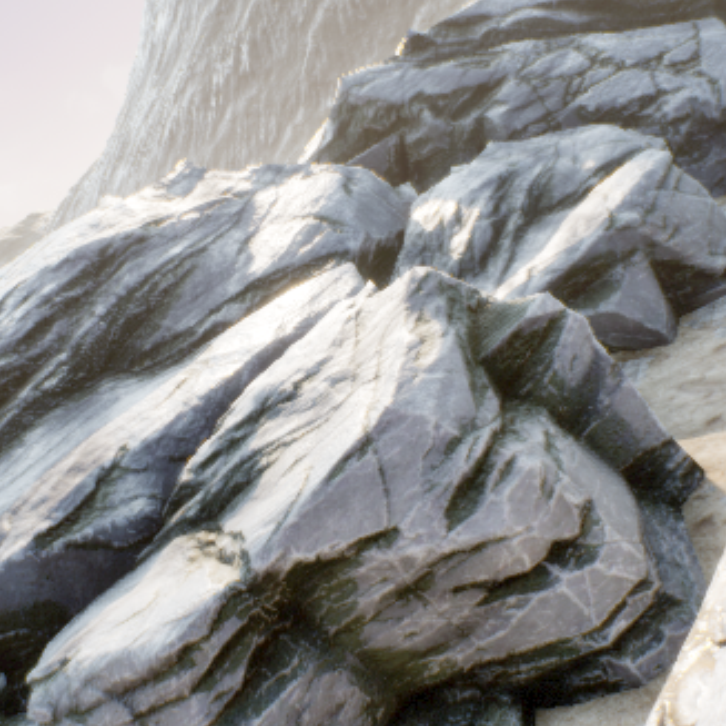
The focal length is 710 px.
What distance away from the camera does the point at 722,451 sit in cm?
912

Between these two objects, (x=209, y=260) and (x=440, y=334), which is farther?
(x=209, y=260)

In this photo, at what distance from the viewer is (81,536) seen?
926cm

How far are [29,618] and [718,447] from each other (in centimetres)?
908

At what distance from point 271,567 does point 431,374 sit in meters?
2.41

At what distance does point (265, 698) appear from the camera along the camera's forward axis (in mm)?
6482

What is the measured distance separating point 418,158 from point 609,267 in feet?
35.1

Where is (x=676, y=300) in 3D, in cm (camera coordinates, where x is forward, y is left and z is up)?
(1277, -524, 112)

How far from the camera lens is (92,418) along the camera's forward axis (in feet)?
41.8

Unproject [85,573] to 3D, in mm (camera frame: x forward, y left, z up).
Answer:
(9467, 3775, -2820)

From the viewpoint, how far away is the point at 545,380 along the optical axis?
8285 mm

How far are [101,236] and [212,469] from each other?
34.5ft

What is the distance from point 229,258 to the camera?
52.3ft

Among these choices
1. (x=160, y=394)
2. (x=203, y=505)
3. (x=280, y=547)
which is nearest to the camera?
(x=280, y=547)

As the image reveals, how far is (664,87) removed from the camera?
17.7 meters

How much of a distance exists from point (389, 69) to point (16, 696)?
19933mm

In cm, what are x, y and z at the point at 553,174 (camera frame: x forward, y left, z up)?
(1540, -398, 407)

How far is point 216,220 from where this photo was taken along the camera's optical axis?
17.5 metres

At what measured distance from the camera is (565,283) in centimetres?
1251

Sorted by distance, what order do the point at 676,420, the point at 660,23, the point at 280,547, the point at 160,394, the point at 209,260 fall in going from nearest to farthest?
the point at 280,547, the point at 676,420, the point at 160,394, the point at 209,260, the point at 660,23

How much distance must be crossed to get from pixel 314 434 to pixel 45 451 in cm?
689

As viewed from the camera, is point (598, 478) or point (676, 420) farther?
point (676, 420)

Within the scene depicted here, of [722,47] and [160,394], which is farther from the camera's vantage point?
[722,47]
